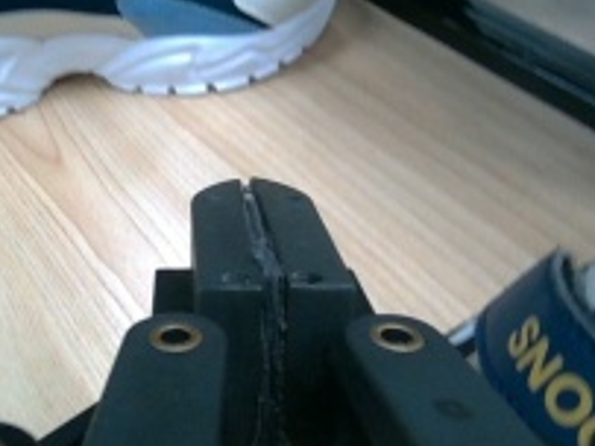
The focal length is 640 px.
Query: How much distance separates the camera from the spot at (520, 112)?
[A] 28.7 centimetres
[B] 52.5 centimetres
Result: A
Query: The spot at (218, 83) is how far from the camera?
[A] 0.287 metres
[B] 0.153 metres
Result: A
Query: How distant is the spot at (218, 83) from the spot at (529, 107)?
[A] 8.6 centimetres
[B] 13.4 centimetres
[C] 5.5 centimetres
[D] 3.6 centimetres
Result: B
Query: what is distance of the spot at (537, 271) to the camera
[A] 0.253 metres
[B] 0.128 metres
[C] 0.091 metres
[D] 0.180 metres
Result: B
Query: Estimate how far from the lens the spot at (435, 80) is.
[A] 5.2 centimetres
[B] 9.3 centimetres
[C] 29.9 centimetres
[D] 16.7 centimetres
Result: C
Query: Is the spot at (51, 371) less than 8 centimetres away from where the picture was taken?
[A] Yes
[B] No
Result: B
